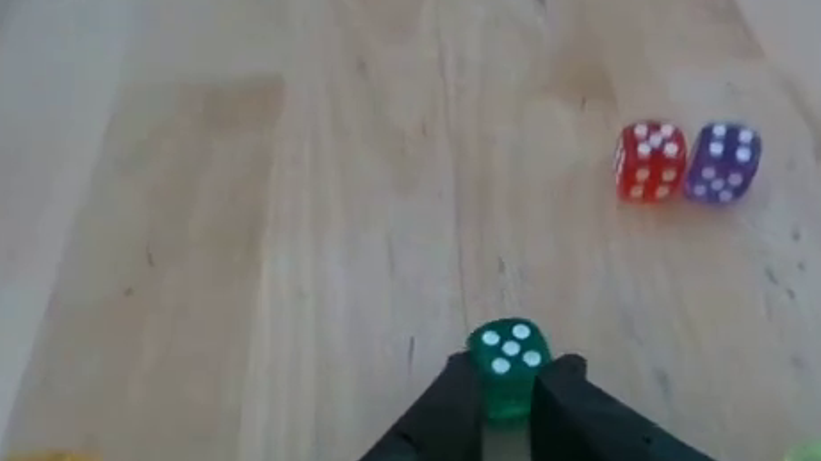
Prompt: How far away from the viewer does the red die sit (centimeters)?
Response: 12.8 centimetres

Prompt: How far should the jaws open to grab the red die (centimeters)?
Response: 1.5 centimetres

